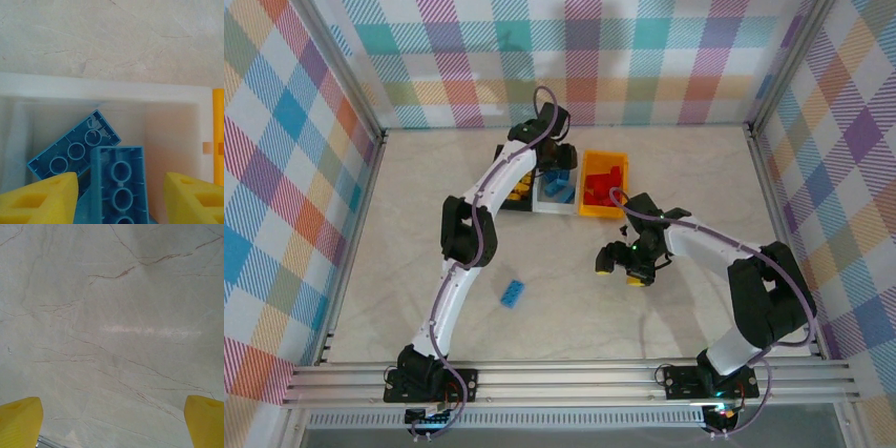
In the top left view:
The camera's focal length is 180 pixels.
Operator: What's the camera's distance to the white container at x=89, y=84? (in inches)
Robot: About 3.5 inches.
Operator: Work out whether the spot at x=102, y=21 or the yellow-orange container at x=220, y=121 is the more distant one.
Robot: The spot at x=102, y=21 is further.
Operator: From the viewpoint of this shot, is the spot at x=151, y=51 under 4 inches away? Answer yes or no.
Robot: no
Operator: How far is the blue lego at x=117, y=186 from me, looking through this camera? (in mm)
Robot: Maybe 101 millimetres.
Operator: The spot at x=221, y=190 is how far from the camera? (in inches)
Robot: Roughly 2.7 inches from the viewpoint.
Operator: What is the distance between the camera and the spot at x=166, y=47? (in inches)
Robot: I'd say 7.2 inches.
